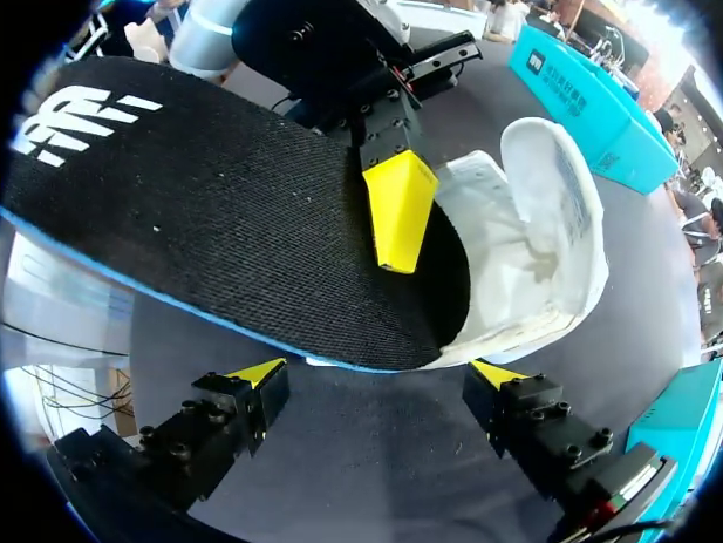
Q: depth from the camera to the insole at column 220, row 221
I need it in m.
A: 0.048
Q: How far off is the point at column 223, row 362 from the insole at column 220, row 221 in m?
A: 0.189
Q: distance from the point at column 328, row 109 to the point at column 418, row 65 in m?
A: 0.054
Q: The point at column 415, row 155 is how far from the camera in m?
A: 0.075
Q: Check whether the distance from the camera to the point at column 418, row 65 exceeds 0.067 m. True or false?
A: True.
